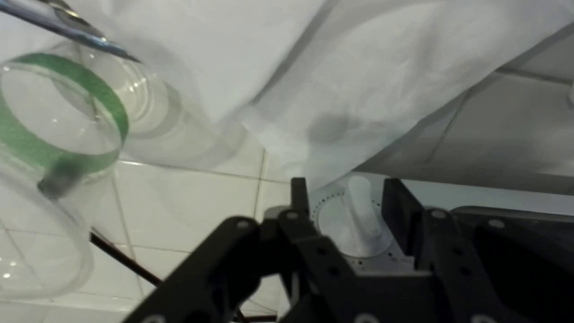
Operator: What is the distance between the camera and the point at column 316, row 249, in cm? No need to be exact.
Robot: 10 cm
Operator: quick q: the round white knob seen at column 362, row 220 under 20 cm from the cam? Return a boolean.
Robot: True
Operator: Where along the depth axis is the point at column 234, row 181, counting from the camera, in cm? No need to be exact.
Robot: 25 cm
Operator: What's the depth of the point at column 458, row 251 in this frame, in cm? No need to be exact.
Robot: 10 cm
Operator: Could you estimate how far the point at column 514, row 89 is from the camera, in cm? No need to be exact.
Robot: 19 cm
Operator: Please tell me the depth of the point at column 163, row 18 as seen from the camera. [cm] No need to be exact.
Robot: 16 cm
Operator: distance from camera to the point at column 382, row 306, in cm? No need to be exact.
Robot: 8 cm
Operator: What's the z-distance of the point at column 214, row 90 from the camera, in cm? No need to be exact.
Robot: 16 cm
